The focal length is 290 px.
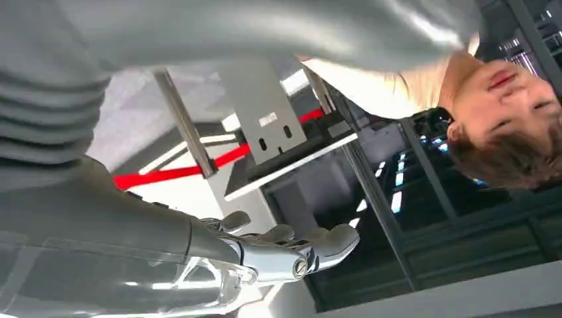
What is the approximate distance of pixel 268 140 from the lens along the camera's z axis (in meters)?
1.038

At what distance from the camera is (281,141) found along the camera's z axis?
102.0 cm
